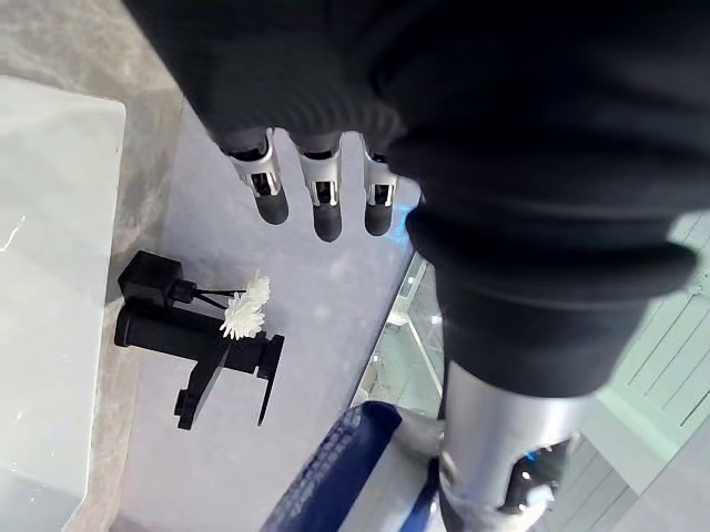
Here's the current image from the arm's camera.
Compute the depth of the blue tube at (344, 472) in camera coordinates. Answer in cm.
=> 7.1 centimeters
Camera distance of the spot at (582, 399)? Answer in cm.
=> 6.3 centimeters
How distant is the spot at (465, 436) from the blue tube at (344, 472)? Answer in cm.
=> 2.6 centimeters
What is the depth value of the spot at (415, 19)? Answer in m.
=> 0.050 meters
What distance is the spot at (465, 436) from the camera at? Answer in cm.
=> 7.0 centimeters
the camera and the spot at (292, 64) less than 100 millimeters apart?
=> yes
